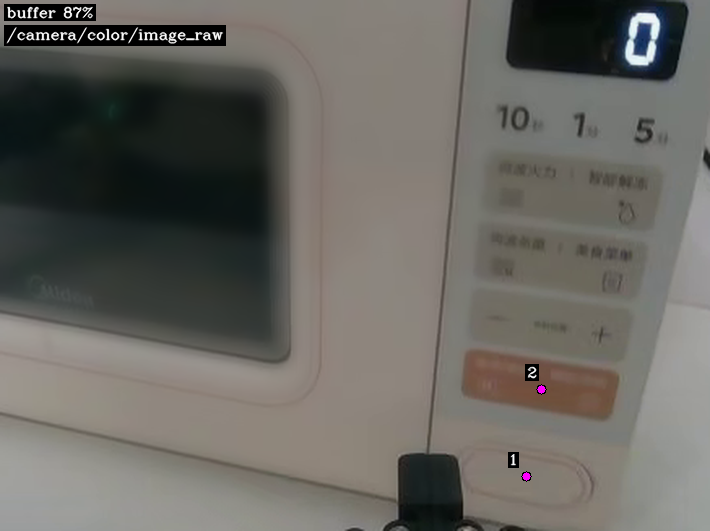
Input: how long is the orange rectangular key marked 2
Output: 5.9 cm
